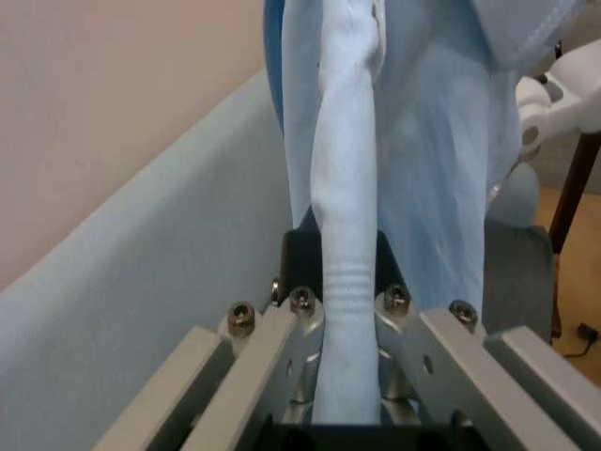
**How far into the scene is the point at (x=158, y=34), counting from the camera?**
Approx. 62.9 centimetres.

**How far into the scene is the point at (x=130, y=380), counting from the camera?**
Approx. 55.2 centimetres.

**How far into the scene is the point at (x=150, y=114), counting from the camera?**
Approx. 64.7 centimetres.

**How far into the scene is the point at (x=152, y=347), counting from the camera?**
Approx. 58.2 centimetres.

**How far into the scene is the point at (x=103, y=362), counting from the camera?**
Approx. 51.0 centimetres.

